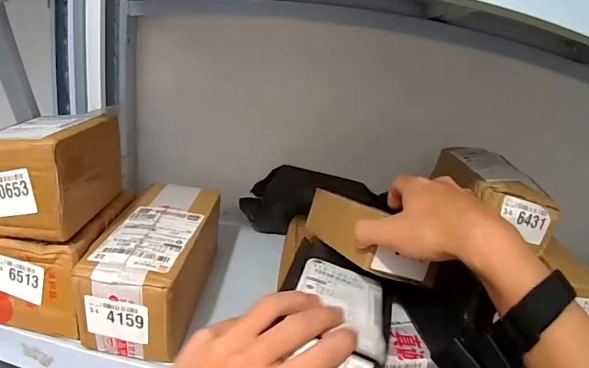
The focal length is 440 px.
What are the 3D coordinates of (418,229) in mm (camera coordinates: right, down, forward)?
(86, 29, 298)

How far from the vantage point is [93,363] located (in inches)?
13.69

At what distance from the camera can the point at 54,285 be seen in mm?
342

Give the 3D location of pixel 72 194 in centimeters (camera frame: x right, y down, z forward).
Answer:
(-18.7, 0.5, 34.2)

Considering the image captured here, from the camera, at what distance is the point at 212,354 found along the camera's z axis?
247 mm

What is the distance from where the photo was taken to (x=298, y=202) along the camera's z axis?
60.6 cm

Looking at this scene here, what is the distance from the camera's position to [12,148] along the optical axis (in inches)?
12.07

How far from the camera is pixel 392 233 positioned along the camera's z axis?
0.319 meters

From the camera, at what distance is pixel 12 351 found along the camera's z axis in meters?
0.360

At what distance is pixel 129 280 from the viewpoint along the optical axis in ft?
1.063

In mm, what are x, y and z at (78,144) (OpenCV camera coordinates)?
(-182, -39, 347)

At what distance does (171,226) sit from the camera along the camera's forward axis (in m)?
0.417
